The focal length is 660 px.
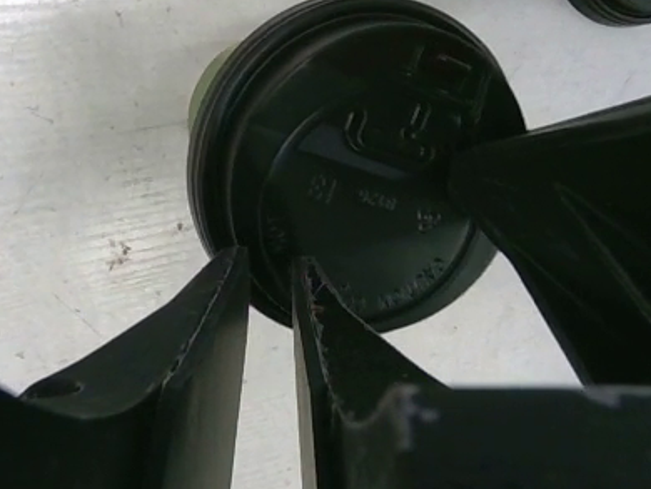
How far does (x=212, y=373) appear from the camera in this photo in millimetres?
97

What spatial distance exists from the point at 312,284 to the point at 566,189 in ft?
0.179

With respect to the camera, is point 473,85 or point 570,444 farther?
point 473,85

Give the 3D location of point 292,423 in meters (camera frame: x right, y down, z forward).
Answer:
(-0.016, 0.084, 0.316)

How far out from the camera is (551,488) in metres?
0.032

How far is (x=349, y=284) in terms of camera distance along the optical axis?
16.3cm

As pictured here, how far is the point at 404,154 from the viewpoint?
15.7 centimetres

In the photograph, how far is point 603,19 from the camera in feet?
0.979

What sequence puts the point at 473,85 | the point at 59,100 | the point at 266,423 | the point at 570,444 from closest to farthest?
the point at 570,444, the point at 473,85, the point at 59,100, the point at 266,423

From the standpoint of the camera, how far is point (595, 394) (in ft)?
0.115

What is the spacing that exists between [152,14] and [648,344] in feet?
0.646

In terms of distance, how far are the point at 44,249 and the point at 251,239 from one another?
0.134 metres

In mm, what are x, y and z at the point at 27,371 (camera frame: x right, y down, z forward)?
(-121, 51, 264)

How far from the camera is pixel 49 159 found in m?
0.240

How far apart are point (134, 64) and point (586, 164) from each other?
0.573 ft

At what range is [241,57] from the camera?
0.498 ft

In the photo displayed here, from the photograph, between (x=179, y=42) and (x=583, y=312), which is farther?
(x=179, y=42)

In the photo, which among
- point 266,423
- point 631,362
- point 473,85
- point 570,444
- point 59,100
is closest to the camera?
point 570,444

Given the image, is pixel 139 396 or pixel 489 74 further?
pixel 489 74

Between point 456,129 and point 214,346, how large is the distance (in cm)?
9.0

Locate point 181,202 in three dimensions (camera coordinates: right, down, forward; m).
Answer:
(-0.059, -0.017, 0.263)

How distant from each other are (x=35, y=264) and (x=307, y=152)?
6.00 inches

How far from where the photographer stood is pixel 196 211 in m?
0.164
